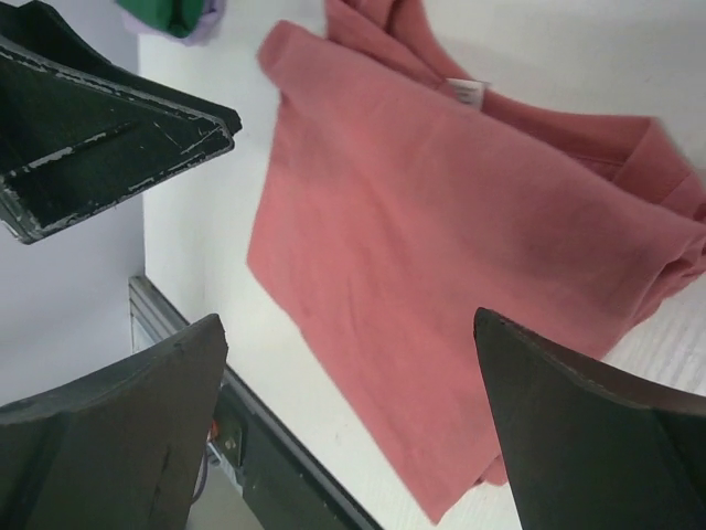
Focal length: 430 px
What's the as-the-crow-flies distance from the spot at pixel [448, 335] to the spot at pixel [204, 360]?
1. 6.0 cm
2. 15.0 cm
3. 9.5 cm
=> 2. 15.0 cm
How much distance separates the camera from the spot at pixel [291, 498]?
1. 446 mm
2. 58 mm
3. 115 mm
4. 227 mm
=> 1. 446 mm
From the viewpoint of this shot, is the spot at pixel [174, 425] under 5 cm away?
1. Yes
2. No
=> 2. No
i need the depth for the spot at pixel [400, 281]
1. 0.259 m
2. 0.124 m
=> 1. 0.259 m
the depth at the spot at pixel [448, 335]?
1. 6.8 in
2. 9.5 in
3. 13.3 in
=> 2. 9.5 in
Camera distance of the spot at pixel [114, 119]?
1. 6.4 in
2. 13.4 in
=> 1. 6.4 in
